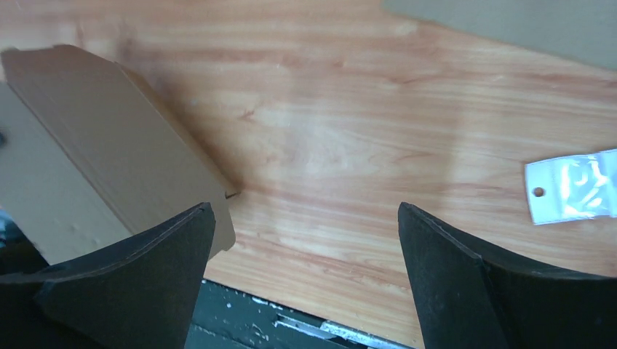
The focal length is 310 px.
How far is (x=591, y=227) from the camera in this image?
0.24m

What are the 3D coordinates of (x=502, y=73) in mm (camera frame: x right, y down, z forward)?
(158, -79, 249)

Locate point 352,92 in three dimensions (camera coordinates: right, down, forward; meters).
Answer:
(0.045, -0.075, 0.295)

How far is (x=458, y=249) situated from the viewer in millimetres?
85

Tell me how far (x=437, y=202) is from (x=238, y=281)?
0.24 meters

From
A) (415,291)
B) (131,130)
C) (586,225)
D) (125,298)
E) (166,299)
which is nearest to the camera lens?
(125,298)

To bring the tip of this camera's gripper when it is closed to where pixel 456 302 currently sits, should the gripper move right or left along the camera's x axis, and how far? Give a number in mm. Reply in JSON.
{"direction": "right", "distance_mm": 48}

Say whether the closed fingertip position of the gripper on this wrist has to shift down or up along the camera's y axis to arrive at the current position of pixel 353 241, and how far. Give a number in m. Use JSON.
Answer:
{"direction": "down", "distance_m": 0.051}

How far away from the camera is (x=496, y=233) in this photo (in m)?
0.26

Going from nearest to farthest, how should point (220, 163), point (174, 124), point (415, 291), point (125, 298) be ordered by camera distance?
point (125, 298) < point (415, 291) < point (174, 124) < point (220, 163)

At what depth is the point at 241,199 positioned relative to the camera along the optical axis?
0.35 metres

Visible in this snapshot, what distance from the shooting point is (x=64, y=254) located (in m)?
0.23

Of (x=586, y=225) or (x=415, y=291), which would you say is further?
(x=586, y=225)

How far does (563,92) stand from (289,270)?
0.29 m

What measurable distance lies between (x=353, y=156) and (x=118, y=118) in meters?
0.22

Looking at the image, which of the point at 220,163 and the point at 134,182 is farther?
the point at 220,163

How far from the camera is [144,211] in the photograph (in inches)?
9.91

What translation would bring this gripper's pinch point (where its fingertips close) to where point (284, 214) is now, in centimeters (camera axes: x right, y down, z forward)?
(-1.6, 2.7, 18.7)

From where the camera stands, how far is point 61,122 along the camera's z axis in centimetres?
25.0

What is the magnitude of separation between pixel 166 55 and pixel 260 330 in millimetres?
343

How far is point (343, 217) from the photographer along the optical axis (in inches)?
12.28

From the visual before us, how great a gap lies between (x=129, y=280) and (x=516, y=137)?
28.1 cm

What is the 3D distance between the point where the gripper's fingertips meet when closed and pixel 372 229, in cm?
17.3

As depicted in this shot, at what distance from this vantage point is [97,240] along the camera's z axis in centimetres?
23.2

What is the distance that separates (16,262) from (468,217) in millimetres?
584

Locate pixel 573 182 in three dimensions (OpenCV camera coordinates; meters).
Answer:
(0.205, 0.007, 0.236)

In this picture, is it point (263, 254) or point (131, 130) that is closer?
point (131, 130)
